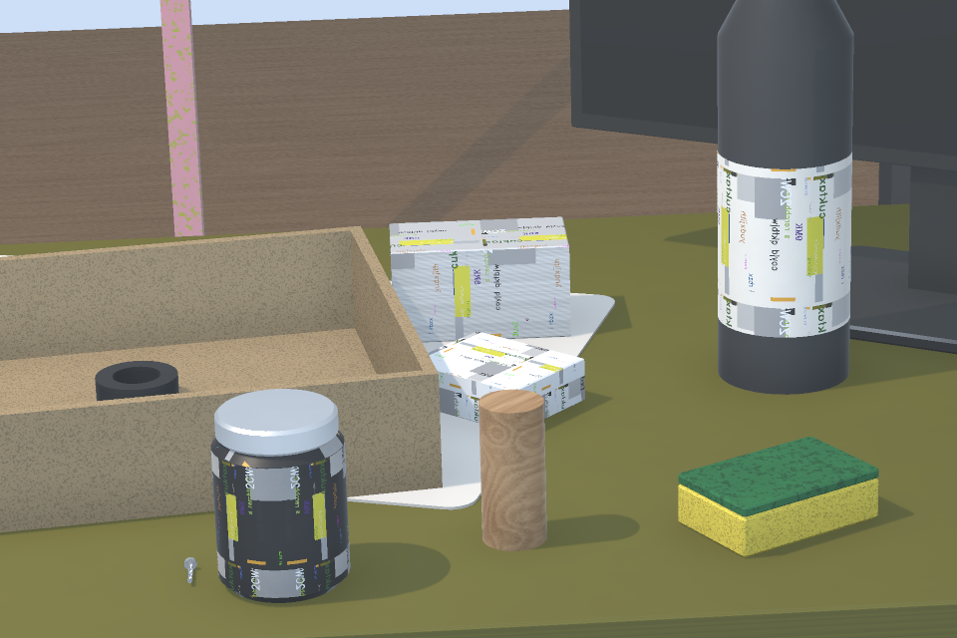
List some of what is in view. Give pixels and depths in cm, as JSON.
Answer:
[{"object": "sponge", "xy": [778, 495], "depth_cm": 180.4}]

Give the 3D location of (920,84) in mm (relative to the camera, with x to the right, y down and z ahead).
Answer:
(305, -162, 2142)

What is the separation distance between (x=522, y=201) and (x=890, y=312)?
3.151 meters

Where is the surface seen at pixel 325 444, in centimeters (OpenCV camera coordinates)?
(-8.6, 7.0, 174.2)

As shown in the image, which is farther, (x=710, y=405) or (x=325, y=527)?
(x=710, y=405)

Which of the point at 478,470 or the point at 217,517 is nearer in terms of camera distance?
the point at 217,517

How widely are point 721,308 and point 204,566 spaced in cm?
43.3

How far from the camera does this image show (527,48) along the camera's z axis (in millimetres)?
6261

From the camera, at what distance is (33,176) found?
18.091 feet

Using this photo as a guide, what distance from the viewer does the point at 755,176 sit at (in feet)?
6.563

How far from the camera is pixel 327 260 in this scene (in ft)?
7.068

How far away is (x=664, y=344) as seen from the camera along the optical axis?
214.1 centimetres

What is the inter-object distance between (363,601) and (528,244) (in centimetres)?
44.5

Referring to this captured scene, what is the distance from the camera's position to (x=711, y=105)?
2223 millimetres

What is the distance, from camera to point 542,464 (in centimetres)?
181.2

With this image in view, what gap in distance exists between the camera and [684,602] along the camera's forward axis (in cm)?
174.6

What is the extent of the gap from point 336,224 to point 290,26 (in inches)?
53.68

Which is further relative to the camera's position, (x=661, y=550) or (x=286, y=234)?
(x=286, y=234)
